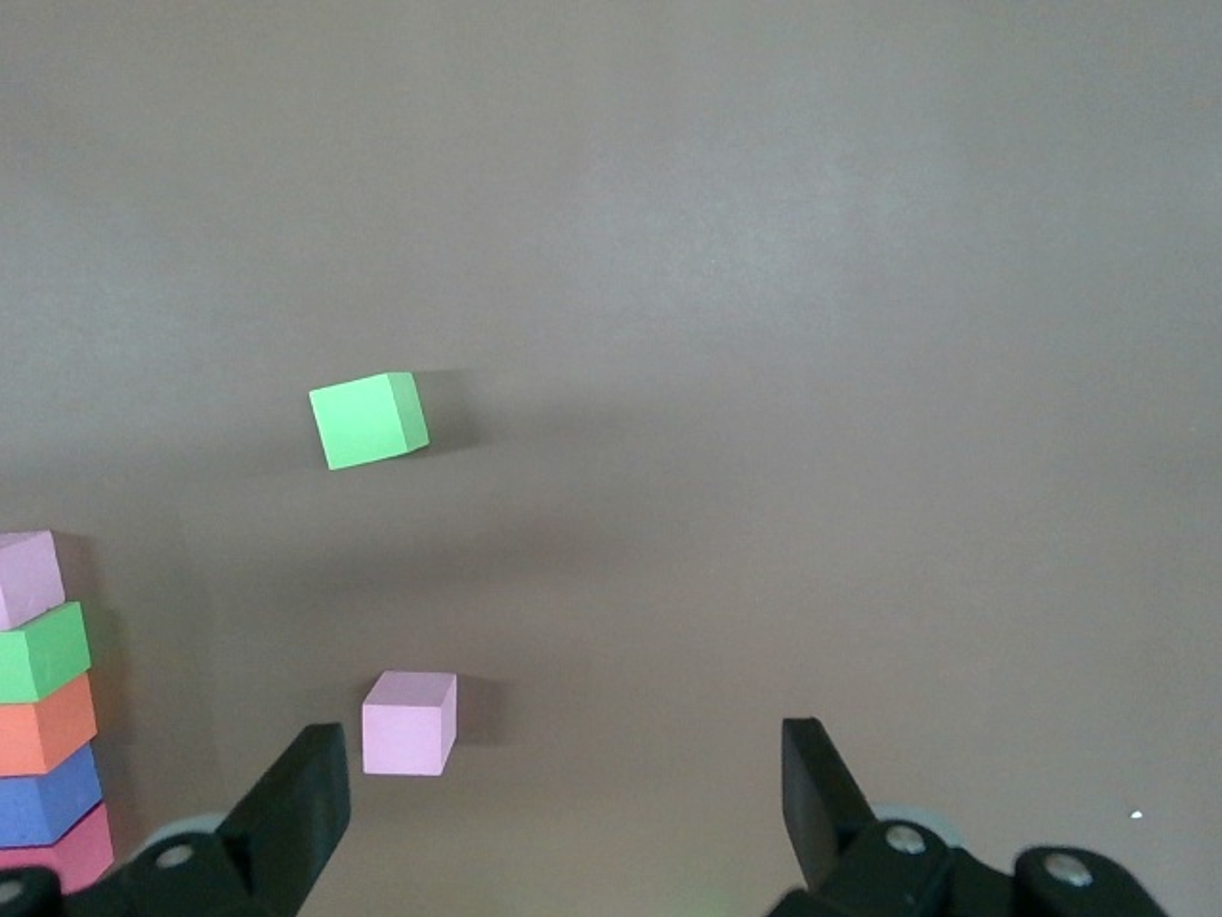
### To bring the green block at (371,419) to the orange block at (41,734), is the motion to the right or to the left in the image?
Left

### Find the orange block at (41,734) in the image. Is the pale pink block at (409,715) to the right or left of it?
Right

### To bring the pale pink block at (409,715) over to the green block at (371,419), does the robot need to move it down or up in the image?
Up

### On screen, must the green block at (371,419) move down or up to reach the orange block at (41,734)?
Down

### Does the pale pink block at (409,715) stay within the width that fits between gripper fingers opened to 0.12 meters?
Yes

